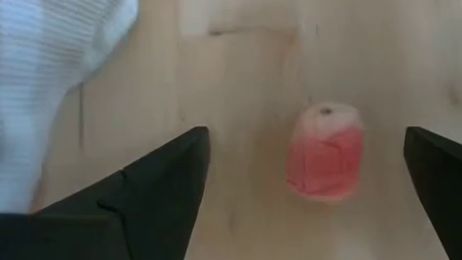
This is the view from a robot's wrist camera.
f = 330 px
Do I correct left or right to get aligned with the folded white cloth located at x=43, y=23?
Left, judging by the image.

